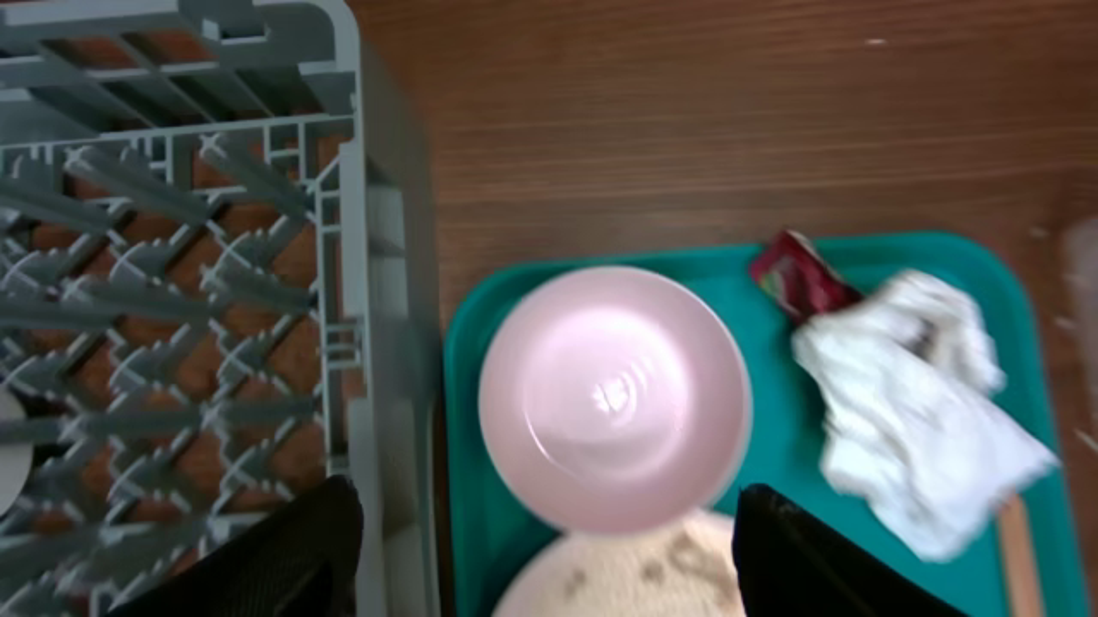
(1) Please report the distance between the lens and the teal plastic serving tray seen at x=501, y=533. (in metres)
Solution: About 0.284 metres
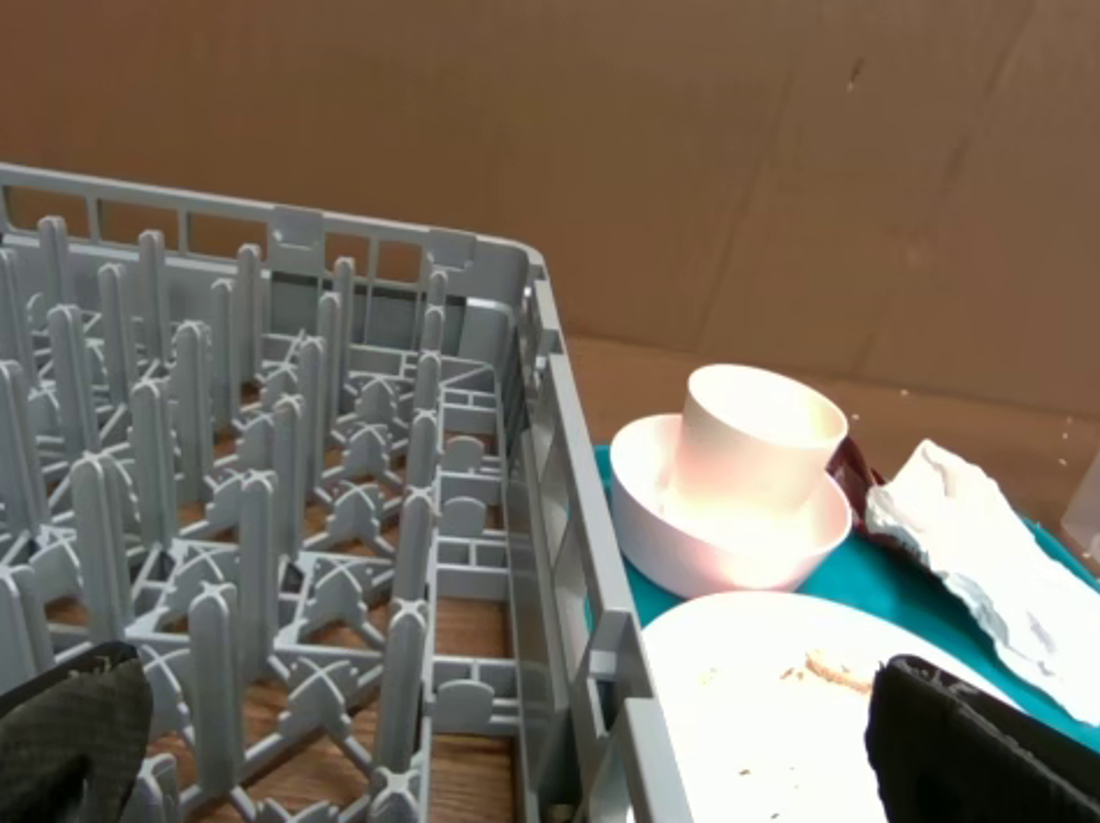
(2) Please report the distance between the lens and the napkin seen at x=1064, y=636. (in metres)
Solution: About 0.352 metres
